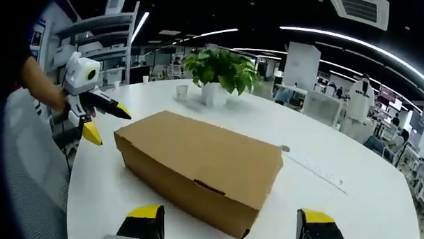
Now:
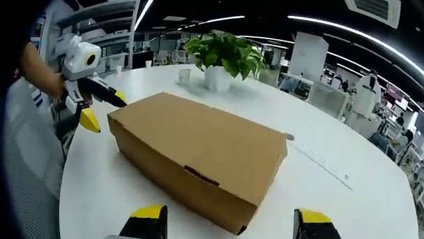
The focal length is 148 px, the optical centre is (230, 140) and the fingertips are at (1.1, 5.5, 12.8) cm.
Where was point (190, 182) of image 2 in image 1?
[196, 192]
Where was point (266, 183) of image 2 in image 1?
[265, 191]
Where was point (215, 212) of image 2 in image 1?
[219, 219]
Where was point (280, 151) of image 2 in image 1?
[276, 162]
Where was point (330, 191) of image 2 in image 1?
[325, 196]
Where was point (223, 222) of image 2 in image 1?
[227, 228]
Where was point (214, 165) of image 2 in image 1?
[217, 178]
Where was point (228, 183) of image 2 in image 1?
[231, 192]
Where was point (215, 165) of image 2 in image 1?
[218, 178]
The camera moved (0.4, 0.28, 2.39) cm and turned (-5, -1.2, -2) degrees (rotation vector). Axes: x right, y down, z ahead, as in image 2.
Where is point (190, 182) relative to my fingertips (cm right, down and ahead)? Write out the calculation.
Match in image 1: (196, 192)
Lens distortion: small
With the camera's turn undone = (196, 192) rotated by (5, 1.2, 2) degrees = (199, 177)
Disparity in x = 199 - 190 = 9 px, too small to triangulate
Depth ≈ 15.1 cm
Right of the camera ≈ -4.3 cm
Down from the camera ≈ 4.5 cm
Offset = (right, down, depth) - fingertips = (-4.3, 4.5, 15.1) - (1.1, 5.5, 12.8) = (-5.4, -1.0, 2.3) cm
Between the fingers? no
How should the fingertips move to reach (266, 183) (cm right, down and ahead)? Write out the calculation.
Match in image 1: (265, 191)
Lens distortion: small
With the camera's turn undone = (265, 191) rotated by (5, 1.2, 2) degrees = (266, 178)
Disparity in y = 178 - 183 = -5 px, too small to triangulate
Depth ≈ 14.1 cm
Right of the camera ≈ 3.7 cm
Down from the camera ≈ 4.3 cm
Offset = (right, down, depth) - fingertips = (3.7, 4.3, 14.1) - (1.1, 5.5, 12.8) = (2.6, -1.2, 1.3) cm
Between the fingers? maybe
